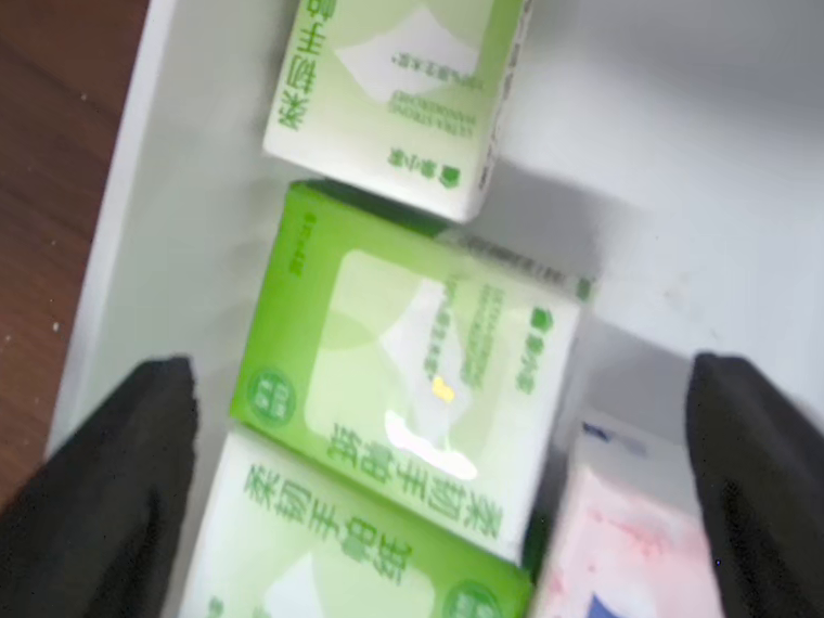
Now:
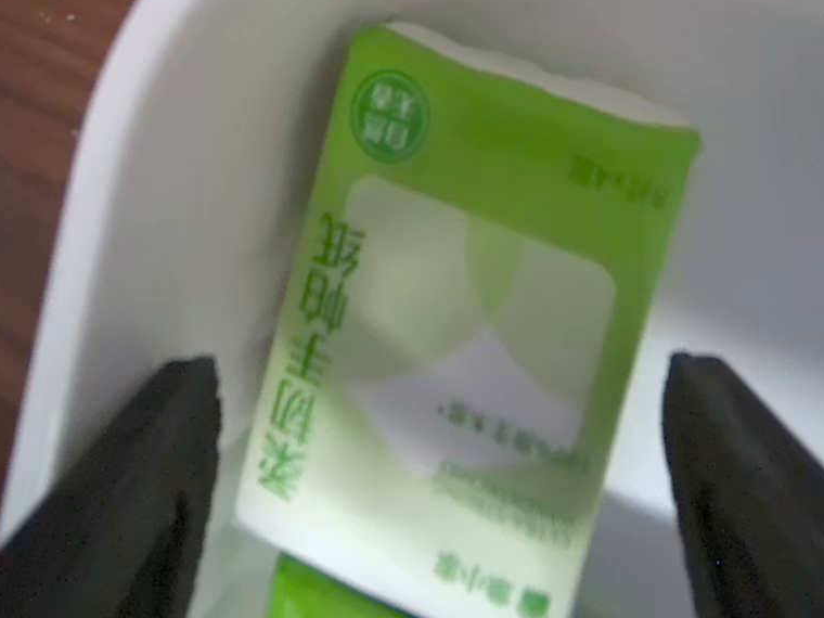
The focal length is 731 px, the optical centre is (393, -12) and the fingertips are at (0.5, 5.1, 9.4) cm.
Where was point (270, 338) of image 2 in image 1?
[287, 37]
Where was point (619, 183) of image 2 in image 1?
out of view
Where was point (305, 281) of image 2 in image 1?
out of view
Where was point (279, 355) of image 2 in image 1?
[293, 41]
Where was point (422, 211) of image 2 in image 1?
out of view
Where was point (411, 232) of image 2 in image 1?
out of view
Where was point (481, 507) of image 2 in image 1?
[418, 117]
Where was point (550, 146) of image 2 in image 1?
out of view
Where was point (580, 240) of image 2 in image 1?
out of view
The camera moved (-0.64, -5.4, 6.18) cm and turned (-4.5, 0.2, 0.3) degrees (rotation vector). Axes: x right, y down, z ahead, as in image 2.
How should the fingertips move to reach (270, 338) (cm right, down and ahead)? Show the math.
In image 1: (287, 37)
Lens distortion: small
Without the rotation = (287, 37) rotated by (4.5, -0.2, -0.3) degrees = (285, -20)
Disparity in y = -20 - 338 = -358 px
Pixels from centre = -20 - (-12) = -8 px
Depth = (focal length * move down - pixels from centre * move ahead) / disparity = (731 * (-5.4) - (-8) * 6.18) / (-358) = (-3947.4 - (-49.44)) / (-358) = -3897.96 / (-358) = 10.9 cm
Right of the camera: about -1.9 cm
Down from the camera: about 4.9 cm
Offset = (right, down, depth) - fingertips = (-1.9, 4.9, 10.9) - (0.5, 5.1, 9.4) = (-2.4, -0.2, 1.5) cm
Between the fingers? maybe
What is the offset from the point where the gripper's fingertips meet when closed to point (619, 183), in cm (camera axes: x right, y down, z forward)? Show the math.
In image 1: out of view, so can't triangulate
Depth: about 9.8 cm
Right of the camera: about 3.0 cm
Down from the camera: about 2.4 cm
Offset = (right, down, depth) - fingertips = (3.0, 2.4, 9.8) - (0.5, 5.1, 9.4) = (2.5, -2.7, 0.4) cm
Between the fingers? no
